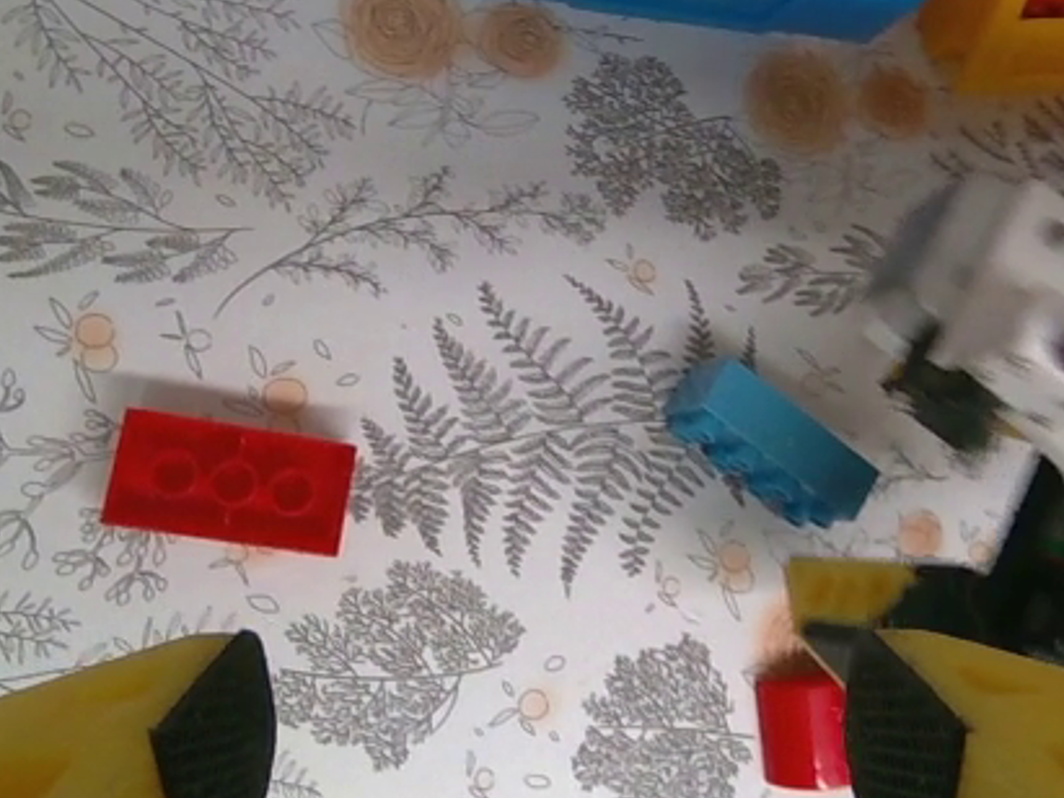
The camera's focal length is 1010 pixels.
Horizontally in the photo, is the path from the long red brick at (226, 480) to the small red brick at (803, 729) to the right or to the left?
A) right B) left
Answer: A) right
Is the long red brick at (226, 480) narrow enough for the fingers, given they open to 0.01 m?
A) No B) Yes
Answer: A) No
On screen, is the small red brick at (803, 729) positioned down or up compared with the long red brick at (226, 480)?
A) down B) up
Answer: A) down
